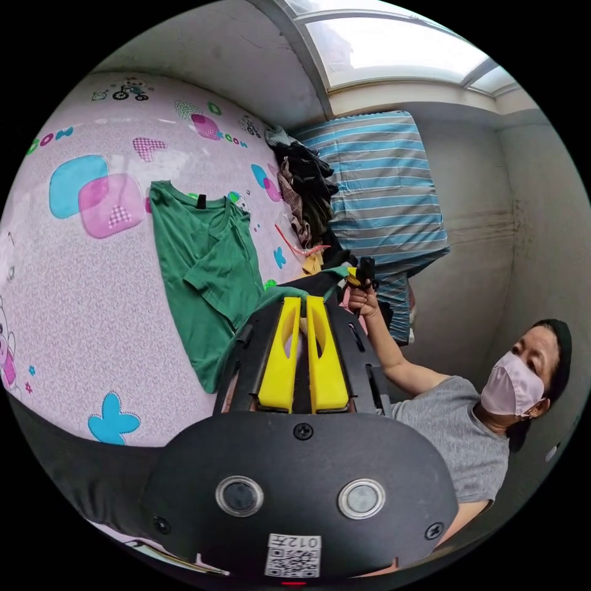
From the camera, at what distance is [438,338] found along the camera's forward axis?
2049mm

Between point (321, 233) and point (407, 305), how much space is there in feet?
3.83

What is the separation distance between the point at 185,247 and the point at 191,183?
0.21 m

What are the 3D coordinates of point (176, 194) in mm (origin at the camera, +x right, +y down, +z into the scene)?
(-300, -259, 312)

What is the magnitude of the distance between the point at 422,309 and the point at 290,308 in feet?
8.01

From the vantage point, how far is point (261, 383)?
2.71 inches

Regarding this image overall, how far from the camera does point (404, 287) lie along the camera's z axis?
1448 mm

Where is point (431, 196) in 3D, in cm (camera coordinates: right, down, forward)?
(101.8, -80.0, 94.9)

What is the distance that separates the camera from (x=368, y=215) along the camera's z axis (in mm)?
1143

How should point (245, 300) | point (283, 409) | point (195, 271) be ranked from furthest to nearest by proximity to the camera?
point (245, 300), point (195, 271), point (283, 409)

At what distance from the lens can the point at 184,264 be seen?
0.33m

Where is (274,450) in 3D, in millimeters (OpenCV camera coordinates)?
(-8, 46, 41)

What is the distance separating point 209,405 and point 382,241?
141.9 centimetres

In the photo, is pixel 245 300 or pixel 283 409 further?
pixel 245 300

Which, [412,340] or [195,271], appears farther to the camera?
[412,340]

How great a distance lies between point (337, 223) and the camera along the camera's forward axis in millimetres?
1242

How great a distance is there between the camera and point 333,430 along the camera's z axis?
0.05 metres

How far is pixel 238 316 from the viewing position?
0.45m

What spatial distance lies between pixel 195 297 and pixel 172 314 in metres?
0.07

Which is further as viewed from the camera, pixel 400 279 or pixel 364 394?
pixel 400 279

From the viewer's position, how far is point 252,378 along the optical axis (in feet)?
0.23

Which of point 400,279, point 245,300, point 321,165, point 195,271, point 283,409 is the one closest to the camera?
point 283,409

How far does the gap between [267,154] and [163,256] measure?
930mm
